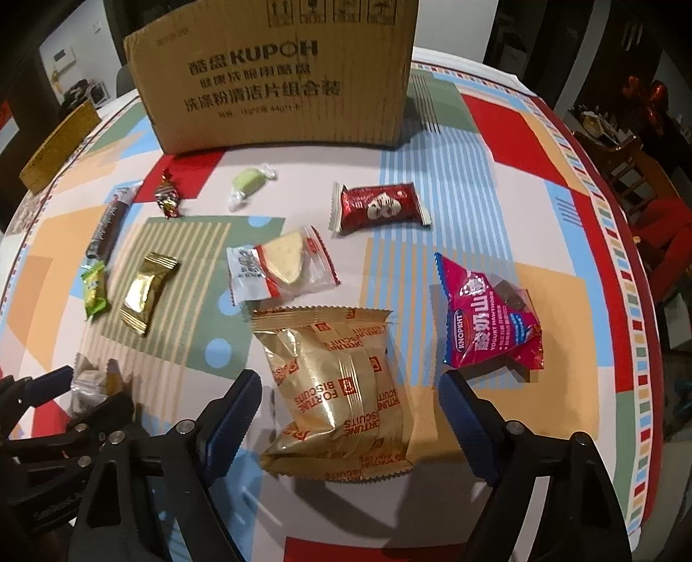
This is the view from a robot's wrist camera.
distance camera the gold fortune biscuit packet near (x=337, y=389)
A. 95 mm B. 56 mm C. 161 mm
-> A.
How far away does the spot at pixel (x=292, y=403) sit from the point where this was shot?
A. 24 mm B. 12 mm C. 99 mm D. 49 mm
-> C.
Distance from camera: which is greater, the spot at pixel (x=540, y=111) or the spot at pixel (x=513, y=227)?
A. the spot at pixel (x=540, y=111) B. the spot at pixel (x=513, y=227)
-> A.
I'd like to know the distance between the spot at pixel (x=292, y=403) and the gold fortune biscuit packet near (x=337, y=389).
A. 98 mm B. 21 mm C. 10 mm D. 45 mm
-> B.
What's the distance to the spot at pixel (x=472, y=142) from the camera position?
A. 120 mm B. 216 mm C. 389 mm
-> B.
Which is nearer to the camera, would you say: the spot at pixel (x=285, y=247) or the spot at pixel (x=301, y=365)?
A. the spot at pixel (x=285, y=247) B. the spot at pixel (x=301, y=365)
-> B.
